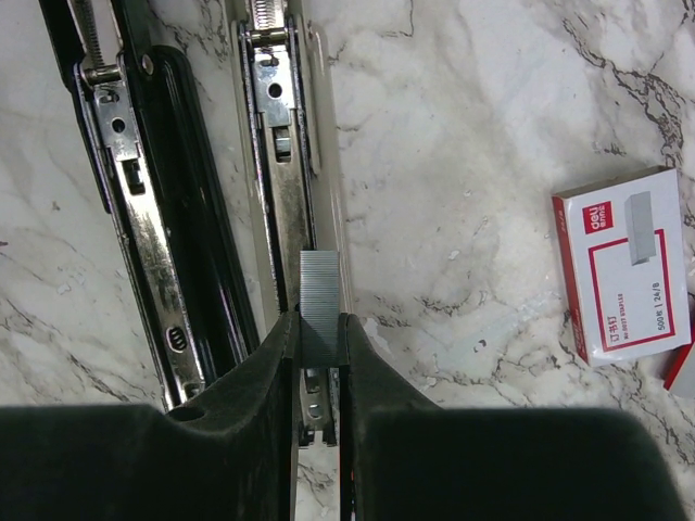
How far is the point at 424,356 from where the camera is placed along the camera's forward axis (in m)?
0.193

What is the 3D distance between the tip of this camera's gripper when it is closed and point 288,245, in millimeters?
28

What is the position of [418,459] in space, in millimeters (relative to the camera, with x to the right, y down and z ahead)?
(5, 13, 32)

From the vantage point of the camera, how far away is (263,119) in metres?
0.143

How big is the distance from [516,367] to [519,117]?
99 millimetres

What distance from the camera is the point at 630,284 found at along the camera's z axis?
0.566ft

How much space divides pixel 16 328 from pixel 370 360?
6.61 inches

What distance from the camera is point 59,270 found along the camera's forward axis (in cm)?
18.4

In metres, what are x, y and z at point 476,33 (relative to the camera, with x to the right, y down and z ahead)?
(0.043, -0.076, 0.159)

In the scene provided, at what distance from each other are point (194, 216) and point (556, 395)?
0.531 feet

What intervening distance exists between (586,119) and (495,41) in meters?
0.043

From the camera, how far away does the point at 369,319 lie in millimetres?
188

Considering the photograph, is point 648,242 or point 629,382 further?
point 629,382

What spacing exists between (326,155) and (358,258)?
0.041 m

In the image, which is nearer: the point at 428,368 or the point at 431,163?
the point at 431,163

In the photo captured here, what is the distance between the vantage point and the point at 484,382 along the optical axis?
0.643 ft

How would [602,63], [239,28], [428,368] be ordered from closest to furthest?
1. [239,28]
2. [602,63]
3. [428,368]

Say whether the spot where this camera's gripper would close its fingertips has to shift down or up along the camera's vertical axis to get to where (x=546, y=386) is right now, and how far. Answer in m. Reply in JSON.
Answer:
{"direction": "down", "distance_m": 0.033}

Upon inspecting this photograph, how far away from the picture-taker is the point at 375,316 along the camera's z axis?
18.8 cm

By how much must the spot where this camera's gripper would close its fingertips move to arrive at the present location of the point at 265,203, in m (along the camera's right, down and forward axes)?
(-0.020, -0.038, 0.004)

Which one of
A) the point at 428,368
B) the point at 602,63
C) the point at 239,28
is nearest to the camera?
the point at 239,28

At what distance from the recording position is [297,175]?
5.82 inches

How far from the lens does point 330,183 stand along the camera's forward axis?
173mm

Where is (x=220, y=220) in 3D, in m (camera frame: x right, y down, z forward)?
(-0.046, -0.014, 0.172)

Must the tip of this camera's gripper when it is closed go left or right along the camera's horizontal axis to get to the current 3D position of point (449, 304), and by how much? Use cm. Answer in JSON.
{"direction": "right", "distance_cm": 4.7}

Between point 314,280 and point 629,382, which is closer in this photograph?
point 314,280
